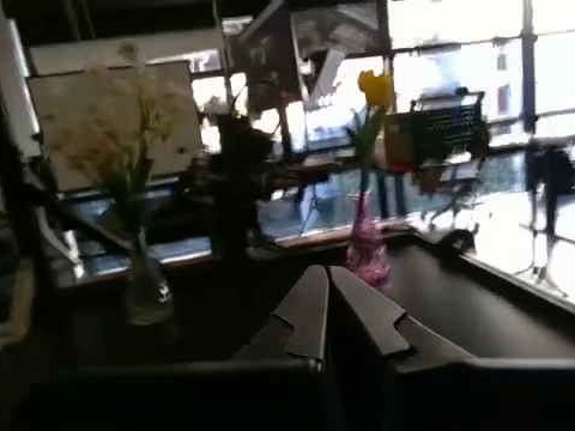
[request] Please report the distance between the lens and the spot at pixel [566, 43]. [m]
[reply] 4.02
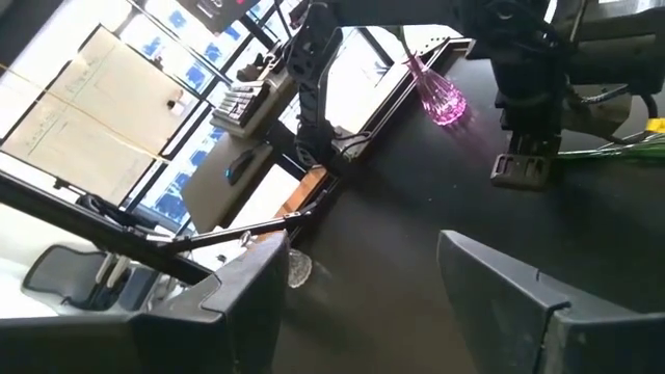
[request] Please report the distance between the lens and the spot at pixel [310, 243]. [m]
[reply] 0.73
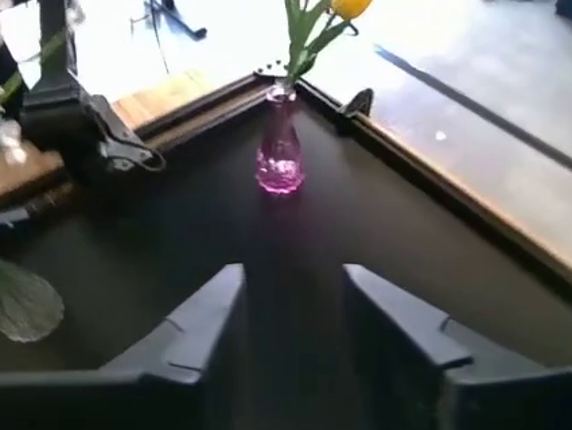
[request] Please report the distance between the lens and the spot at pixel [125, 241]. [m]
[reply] 0.56
